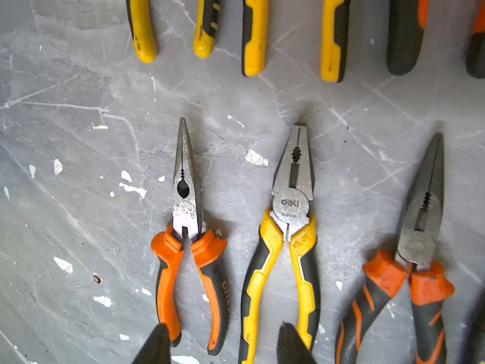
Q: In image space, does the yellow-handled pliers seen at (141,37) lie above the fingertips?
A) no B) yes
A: B
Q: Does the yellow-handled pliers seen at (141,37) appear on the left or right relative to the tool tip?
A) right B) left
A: B
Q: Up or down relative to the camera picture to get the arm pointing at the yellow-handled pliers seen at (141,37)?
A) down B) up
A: B
